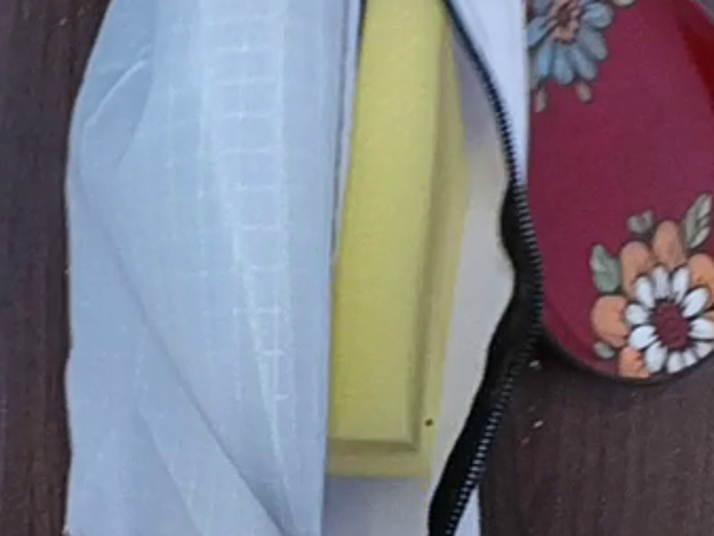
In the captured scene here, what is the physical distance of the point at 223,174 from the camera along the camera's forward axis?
96 millimetres

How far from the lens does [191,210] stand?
3.79 inches

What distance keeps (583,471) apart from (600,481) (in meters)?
0.01

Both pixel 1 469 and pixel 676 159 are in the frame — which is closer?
pixel 1 469

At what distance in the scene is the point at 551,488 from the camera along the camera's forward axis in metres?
0.25

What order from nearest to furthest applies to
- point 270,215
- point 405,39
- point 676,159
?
point 270,215
point 405,39
point 676,159

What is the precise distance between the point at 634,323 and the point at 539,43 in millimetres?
108

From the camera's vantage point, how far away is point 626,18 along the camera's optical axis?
0.836ft

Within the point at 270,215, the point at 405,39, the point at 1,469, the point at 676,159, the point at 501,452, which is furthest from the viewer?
the point at 676,159

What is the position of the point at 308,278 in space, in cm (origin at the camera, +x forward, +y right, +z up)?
(9.4, -0.6, -0.1)

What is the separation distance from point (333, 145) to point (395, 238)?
0.059 ft

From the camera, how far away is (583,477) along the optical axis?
26.0 cm

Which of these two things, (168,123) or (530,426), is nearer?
(168,123)

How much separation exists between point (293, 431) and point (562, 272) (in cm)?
17.6

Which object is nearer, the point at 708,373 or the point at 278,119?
the point at 278,119

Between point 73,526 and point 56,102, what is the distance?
0.12 meters

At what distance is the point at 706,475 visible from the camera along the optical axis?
0.949 ft

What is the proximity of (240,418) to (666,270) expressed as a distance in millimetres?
223

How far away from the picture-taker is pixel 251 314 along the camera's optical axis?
91mm

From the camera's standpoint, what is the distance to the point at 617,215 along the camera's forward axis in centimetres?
25.5

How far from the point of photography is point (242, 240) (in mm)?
93

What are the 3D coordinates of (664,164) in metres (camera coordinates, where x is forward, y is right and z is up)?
(0.265, 0.122, 0.039)

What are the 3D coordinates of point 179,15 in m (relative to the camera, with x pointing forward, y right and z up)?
(0.103, -0.027, 0.039)
